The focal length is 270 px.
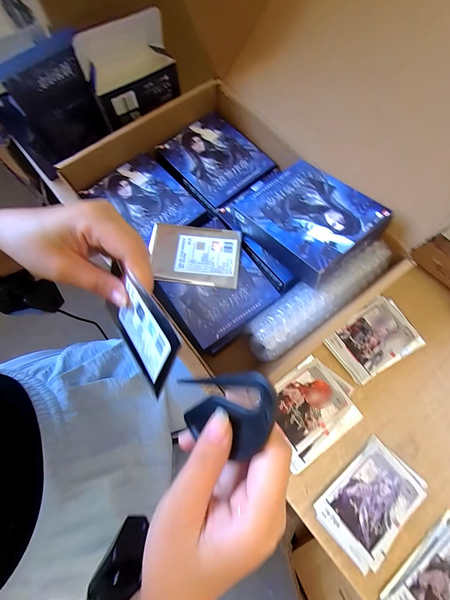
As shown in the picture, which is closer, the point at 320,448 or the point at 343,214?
the point at 343,214

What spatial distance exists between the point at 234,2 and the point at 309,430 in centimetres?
52.9

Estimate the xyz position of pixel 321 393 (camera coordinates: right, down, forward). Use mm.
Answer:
(113, 109, 311)

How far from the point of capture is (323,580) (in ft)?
1.625

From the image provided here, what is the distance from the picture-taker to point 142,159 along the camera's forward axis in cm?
34.1

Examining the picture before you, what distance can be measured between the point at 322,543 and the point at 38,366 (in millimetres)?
455

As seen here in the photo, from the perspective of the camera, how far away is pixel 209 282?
28.9 centimetres

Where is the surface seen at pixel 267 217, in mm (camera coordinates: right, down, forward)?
(43, -83, 270)

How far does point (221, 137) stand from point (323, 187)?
0.528ft

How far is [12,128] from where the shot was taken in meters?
0.342

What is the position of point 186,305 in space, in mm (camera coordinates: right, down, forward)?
(-40, 6, 282)

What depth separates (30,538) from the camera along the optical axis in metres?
0.322

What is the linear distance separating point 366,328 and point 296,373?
107mm

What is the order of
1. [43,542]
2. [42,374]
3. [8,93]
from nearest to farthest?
[8,93]
[43,542]
[42,374]

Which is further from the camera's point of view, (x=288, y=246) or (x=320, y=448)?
(x=320, y=448)

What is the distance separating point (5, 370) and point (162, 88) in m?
0.459

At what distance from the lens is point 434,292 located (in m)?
0.353

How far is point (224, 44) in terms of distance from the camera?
39.0 centimetres

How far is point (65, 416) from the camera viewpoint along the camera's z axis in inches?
14.96

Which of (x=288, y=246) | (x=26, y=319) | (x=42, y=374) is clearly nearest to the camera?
(x=288, y=246)

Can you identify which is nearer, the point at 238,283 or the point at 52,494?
the point at 238,283

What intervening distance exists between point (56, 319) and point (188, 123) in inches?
42.54

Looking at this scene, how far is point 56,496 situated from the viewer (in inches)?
13.35
